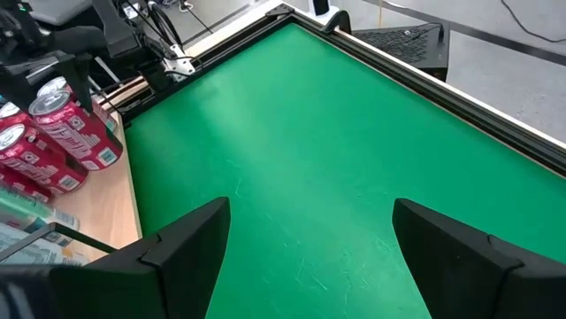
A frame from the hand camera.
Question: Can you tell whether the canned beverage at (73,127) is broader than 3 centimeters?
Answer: Yes.

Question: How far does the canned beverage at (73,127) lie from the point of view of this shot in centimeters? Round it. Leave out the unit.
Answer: 42

